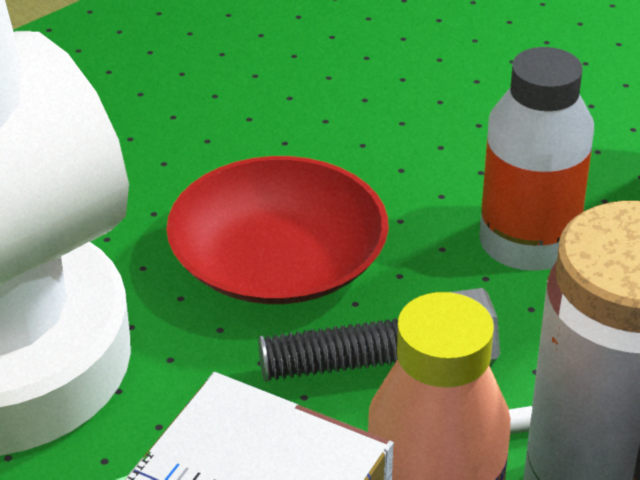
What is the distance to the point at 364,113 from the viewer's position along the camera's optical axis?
0.83m

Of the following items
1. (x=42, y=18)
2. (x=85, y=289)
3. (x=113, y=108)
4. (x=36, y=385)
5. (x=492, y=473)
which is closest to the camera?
(x=492, y=473)

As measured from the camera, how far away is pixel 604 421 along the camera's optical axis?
556mm

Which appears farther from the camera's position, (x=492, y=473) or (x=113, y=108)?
(x=113, y=108)

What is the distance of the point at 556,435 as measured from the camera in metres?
0.57

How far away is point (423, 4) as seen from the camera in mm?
906

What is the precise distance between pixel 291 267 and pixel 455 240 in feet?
0.26

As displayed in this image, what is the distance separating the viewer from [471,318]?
1.661ft

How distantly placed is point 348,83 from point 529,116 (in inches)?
7.02

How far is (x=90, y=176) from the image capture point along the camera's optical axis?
0.61 m

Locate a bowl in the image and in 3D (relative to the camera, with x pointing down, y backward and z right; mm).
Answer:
[277,229], at (-5, -749, -20)

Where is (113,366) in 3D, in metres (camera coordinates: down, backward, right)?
(0.052, -0.661, -0.085)

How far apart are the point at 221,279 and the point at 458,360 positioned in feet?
0.80

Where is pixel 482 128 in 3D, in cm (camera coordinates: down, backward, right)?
(-5.7, -81.6, 8.3)

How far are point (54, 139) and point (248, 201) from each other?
0.569 ft

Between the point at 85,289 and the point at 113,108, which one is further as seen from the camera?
the point at 113,108

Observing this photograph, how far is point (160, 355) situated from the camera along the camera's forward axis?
2.269ft

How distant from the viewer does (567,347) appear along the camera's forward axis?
54.7 centimetres
